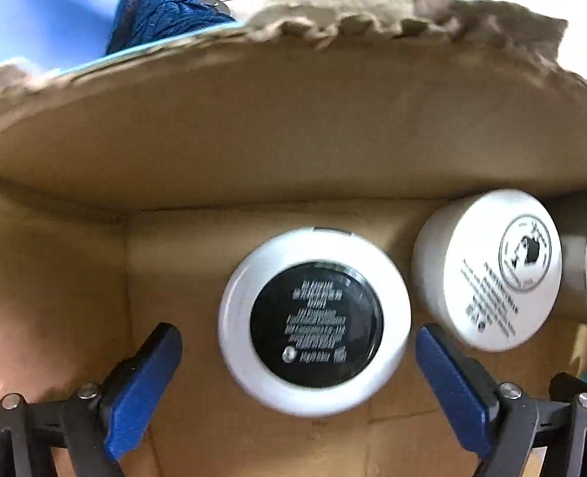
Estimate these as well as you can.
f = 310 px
### what depth is the point at (513,268) at
94 millimeters

### what depth is the point at (551,258) at
93 millimeters

### what depth is the point at (159,360) at
95 millimeters

### what depth is the point at (314,329) at
102 millimeters

### what depth is the point at (183,467) at
127 millimeters

### what depth is the point at (134,227) at
130 millimeters

